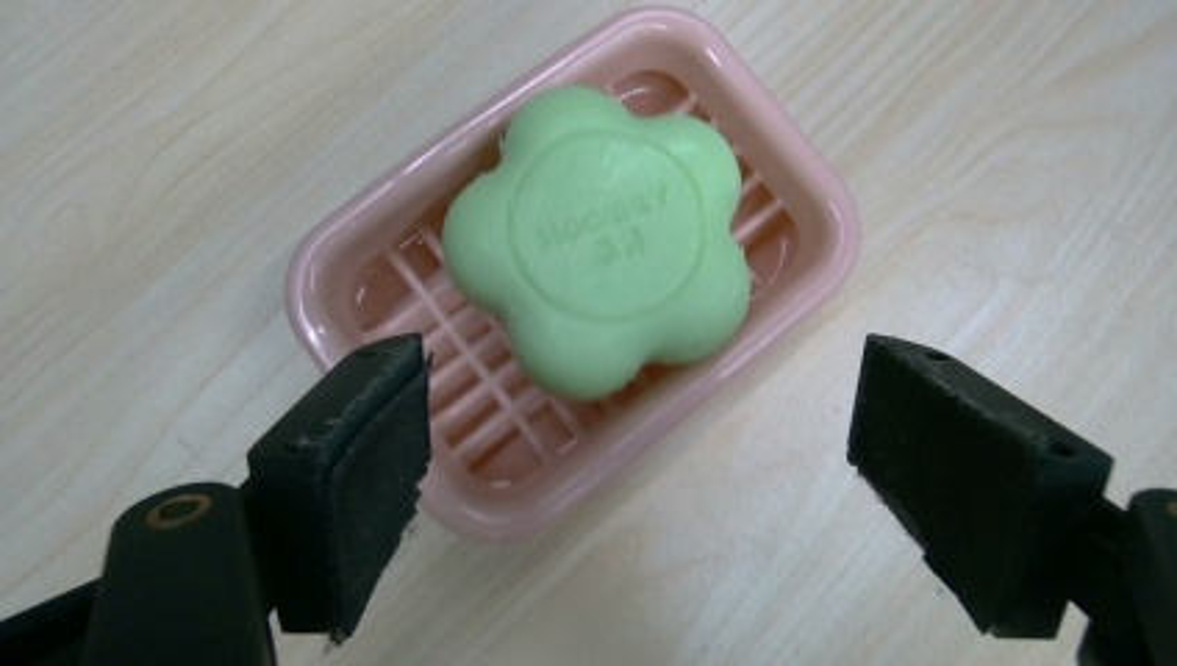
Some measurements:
the green flower-shaped soap bar @ (595, 256) width (real): 6 cm.
distance from camera to the green flower-shaped soap bar @ (595, 256): 12 cm.
